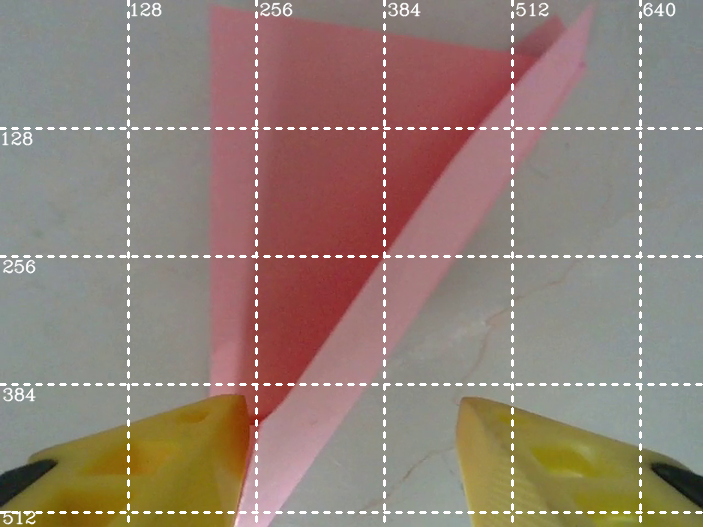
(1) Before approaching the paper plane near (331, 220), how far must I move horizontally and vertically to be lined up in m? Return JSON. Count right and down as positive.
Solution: {"right_m": -0.006, "down_m": -0.032}
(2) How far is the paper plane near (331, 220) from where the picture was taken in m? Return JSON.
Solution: {"result_m": 0.113}
